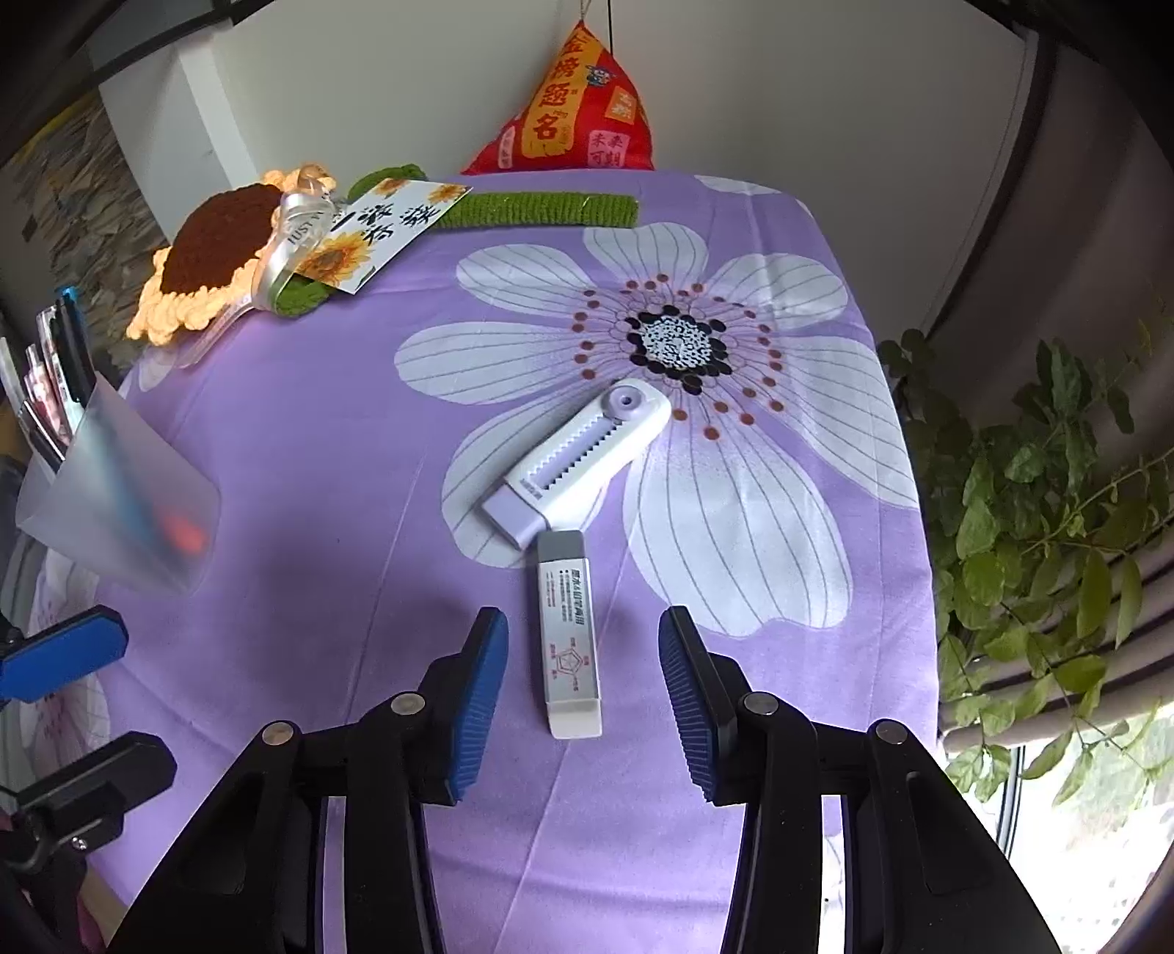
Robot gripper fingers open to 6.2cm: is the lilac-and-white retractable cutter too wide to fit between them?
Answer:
No.
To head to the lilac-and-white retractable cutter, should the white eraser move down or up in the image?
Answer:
up
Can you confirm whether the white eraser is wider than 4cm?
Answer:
No.
